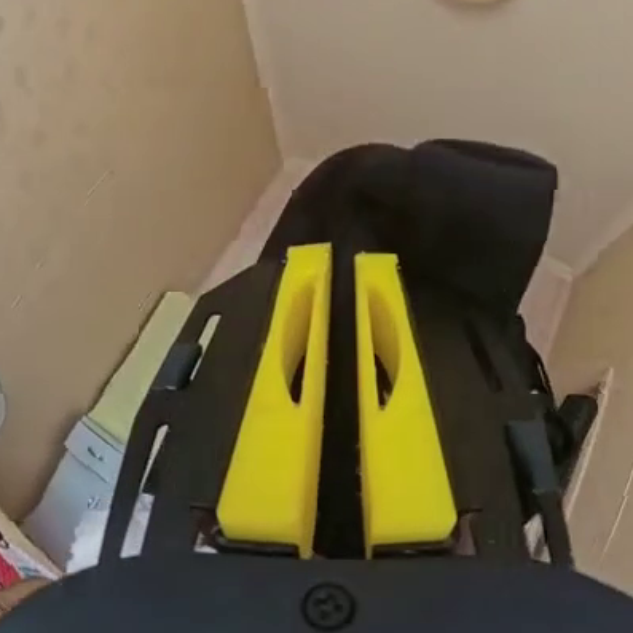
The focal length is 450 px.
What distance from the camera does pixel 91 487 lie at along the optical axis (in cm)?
221.7

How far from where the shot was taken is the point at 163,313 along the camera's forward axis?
103.99 inches

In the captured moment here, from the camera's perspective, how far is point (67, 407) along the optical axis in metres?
2.24

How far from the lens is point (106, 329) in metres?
2.29

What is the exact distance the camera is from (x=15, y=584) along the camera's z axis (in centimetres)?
105.2

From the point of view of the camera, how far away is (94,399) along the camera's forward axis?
2.43 metres

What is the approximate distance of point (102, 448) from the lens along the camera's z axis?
7.559 ft
